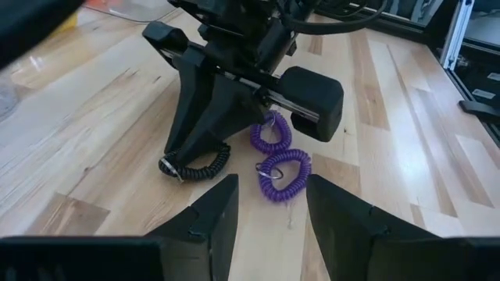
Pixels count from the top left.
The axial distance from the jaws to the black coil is 76 mm.
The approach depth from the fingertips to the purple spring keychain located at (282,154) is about 107 mm.
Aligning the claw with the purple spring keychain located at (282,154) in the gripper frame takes 16 mm to the right and 29 mm down.
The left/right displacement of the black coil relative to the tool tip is 57 mm to the left.
